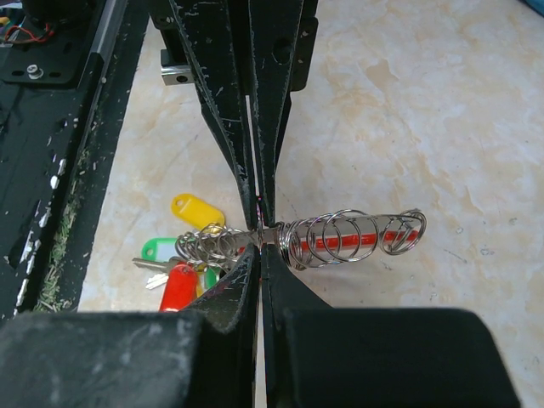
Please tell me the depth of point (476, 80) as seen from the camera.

It's roughly 32 cm from the lens.

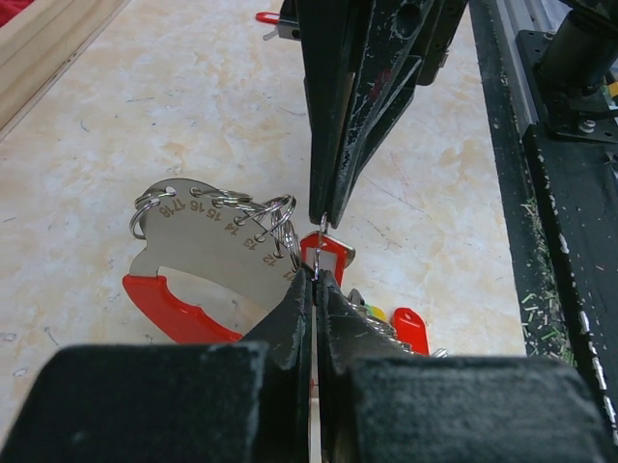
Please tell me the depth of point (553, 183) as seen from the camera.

It's roughly 32 cm from the lens.

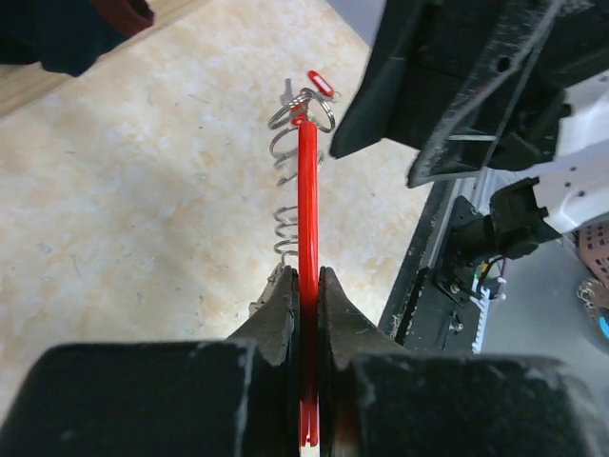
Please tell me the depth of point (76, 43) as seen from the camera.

It's roughly 22 cm from the lens.

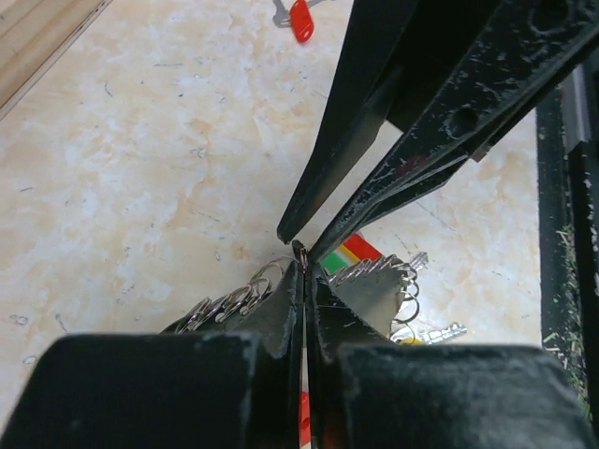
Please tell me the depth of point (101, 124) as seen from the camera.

It's roughly 28 cm from the lens.

